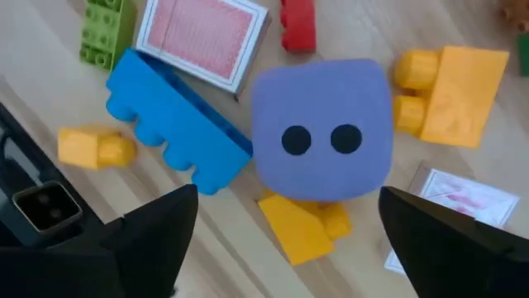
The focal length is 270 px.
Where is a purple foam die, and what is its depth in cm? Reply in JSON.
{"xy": [321, 141], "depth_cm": 15.1}
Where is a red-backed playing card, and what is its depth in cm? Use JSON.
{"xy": [202, 37], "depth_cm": 20.8}
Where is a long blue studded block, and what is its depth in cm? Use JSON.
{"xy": [178, 136], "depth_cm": 21.7}
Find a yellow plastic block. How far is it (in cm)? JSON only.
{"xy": [451, 91], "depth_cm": 17.5}
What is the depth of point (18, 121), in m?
0.273
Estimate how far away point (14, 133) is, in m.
0.274
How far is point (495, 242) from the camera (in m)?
0.062
